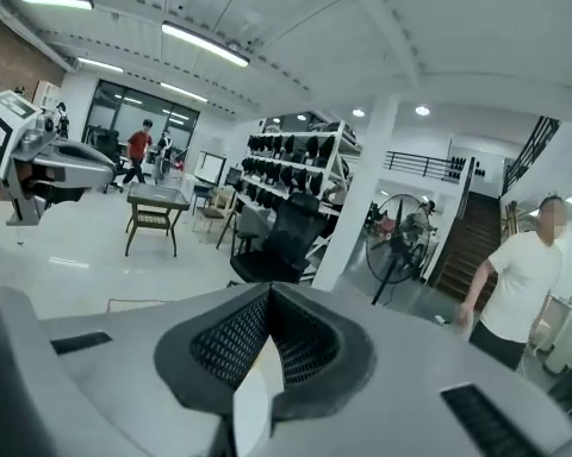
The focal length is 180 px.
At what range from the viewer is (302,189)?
209.3 centimetres

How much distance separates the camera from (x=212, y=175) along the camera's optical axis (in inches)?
99.82

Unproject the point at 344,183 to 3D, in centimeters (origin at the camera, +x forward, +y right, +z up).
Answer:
(208.3, 71.6, 52.1)

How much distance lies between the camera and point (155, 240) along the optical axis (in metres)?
2.02

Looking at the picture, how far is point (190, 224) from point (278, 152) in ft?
6.41

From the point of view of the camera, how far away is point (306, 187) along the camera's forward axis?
2.11 meters

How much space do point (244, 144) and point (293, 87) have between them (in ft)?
9.34

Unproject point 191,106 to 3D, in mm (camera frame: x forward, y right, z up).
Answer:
(3984, -2692, 3420)

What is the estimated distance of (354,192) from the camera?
83.05 inches

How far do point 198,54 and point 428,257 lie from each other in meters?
5.58

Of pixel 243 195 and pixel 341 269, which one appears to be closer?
pixel 341 269

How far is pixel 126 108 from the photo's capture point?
3430 mm

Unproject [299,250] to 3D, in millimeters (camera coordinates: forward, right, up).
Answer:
(1749, 132, -213)

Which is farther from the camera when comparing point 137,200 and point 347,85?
point 347,85

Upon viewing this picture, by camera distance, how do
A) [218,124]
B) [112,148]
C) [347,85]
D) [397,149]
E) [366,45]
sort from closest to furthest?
[366,45], [347,85], [112,148], [218,124], [397,149]

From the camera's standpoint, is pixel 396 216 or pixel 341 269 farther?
pixel 341 269

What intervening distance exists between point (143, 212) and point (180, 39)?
282.4cm

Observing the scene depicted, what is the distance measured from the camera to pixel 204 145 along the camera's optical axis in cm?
440.6

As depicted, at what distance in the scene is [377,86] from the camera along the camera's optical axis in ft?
5.81

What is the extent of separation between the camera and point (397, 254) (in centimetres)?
152.0

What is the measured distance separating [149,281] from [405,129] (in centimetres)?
790.3

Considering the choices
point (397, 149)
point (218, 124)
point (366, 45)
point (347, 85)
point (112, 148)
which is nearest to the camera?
point (366, 45)

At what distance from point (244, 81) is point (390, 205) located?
3.52m
